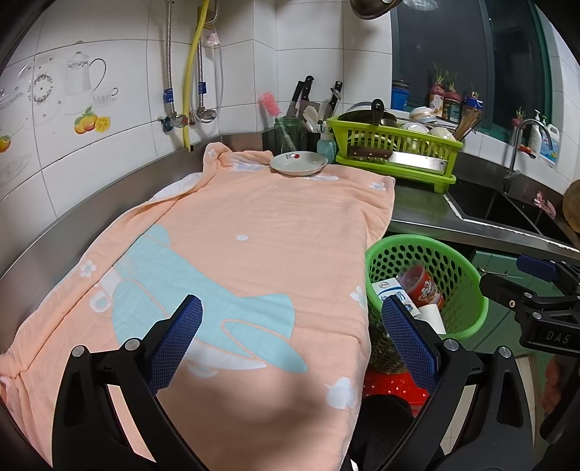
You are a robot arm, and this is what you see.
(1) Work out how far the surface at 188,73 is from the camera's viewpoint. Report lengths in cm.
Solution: It's 46.7 cm away.
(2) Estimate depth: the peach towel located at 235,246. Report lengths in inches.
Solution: Estimated at 14.8 in.
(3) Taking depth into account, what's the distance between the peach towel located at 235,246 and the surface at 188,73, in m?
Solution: 0.531 m
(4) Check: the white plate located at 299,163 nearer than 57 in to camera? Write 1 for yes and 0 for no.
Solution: 1
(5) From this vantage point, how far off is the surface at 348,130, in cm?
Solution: Roughly 57.9 cm from the viewpoint.
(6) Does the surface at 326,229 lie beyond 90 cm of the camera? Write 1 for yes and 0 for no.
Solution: 0
